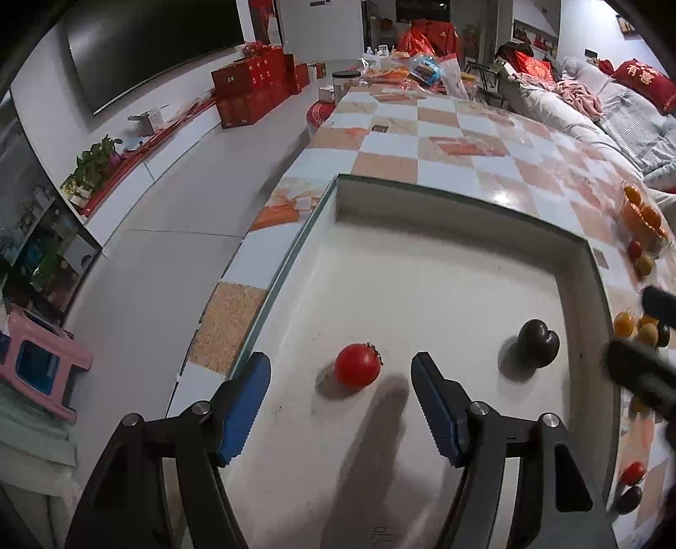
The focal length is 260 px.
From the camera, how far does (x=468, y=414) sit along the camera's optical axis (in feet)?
0.230

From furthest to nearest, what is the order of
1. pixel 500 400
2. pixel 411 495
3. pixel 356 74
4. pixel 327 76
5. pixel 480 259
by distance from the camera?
pixel 327 76, pixel 356 74, pixel 480 259, pixel 500 400, pixel 411 495

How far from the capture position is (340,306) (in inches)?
6.16

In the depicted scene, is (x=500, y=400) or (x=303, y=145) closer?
(x=500, y=400)

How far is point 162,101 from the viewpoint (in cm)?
120.6

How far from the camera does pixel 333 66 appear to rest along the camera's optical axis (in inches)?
107.63

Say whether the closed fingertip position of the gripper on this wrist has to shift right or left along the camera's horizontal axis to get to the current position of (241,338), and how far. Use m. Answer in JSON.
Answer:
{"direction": "left", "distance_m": 0.061}

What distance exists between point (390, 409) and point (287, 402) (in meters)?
0.053

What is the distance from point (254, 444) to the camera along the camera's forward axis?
0.113 m

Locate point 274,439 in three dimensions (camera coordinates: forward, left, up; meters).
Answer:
(0.114, 0.034, -0.077)

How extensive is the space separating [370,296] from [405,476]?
0.346ft

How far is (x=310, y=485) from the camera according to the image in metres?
0.100

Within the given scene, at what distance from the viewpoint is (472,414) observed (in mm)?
69

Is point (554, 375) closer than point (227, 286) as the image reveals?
Yes

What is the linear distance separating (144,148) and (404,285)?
1796mm

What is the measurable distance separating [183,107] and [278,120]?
82.0 cm

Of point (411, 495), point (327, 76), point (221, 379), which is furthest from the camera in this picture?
point (327, 76)

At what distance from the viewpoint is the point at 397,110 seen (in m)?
0.332

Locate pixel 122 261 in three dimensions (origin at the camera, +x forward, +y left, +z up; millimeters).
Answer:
(1003, 1142, 142)

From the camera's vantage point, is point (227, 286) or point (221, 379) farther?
point (227, 286)

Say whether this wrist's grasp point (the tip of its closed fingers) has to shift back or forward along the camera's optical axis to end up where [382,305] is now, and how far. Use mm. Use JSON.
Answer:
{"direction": "forward", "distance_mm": 24}

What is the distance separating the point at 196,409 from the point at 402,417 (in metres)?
0.095

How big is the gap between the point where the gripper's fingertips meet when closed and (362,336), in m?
0.020

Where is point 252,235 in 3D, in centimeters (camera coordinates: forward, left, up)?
(19.8, 7.0, 4.2)

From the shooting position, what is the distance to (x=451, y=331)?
141 mm

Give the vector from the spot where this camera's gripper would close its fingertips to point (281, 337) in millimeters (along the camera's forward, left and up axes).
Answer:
(11, 33, 7)

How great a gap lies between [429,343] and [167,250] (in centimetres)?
123.7
